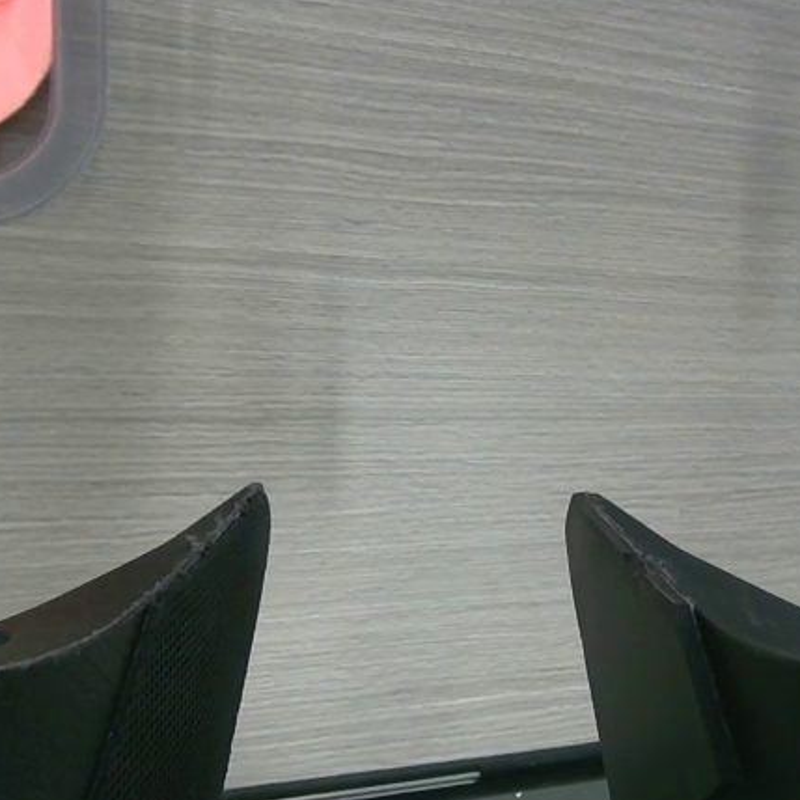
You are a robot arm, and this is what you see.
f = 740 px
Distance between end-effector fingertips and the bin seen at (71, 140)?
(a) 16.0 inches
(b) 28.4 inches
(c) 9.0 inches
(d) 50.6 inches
(c) 9.0 inches
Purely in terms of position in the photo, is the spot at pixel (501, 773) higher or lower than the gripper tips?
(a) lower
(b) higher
(a) lower
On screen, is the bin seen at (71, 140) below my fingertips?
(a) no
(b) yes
(a) no
